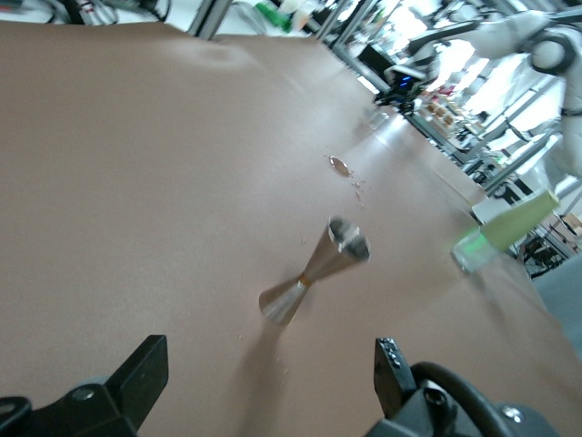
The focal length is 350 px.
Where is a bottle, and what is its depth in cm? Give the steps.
Position in the image: (486, 243)
Edges: (497, 216), (514, 241)
Size in pixels = sqrt((514 - 497)**2 + (241 - 216)**2) = 30 px
Physical size ~ 6.2 cm
Depth = focal length * physical size / size in pixels = 350 * 6.2 / 30 = 72.3 cm
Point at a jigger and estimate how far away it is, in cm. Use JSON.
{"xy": [342, 248], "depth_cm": 28.8}
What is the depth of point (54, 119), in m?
0.354
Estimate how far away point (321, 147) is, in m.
0.778
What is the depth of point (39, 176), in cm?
30.1
